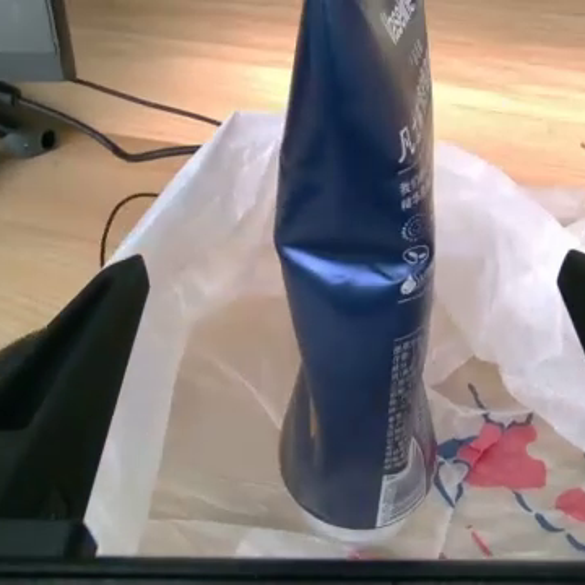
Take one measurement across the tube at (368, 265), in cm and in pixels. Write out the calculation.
Actual span ≈ 3.1 cm
Opposite edges: (281, 265), (433, 265)
Span in pixels = 433 - 281 = 152 px
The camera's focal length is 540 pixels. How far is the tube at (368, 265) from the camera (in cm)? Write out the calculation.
Depth = focal length × actual span / span in pixels = 540 × 3.1 / 152 = 11.0 cm
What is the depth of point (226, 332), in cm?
25.0
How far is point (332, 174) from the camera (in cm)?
9.5
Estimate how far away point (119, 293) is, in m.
0.104
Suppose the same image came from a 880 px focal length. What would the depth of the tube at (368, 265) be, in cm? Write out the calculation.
Depth = focal length × actual span / span in pixels = 880 × 3.1 / 152 = 17.9 cm
